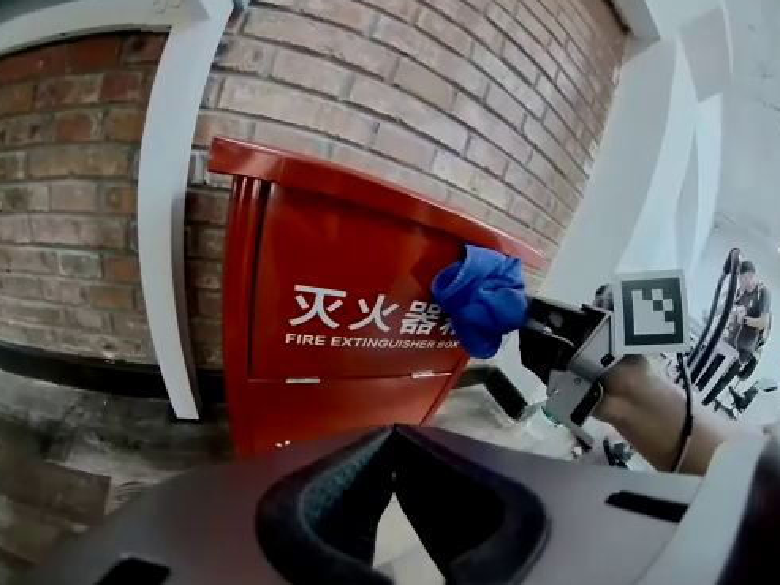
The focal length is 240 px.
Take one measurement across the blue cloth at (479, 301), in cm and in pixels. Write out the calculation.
Actual size ≈ 9.7 cm
Endpoints: (453, 325), (519, 265)
Apparent size = √((519 − 453)² + (325 − 265)²) = 89 px
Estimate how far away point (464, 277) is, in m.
0.22
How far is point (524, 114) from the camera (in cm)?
40.5
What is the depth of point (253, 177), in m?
0.13
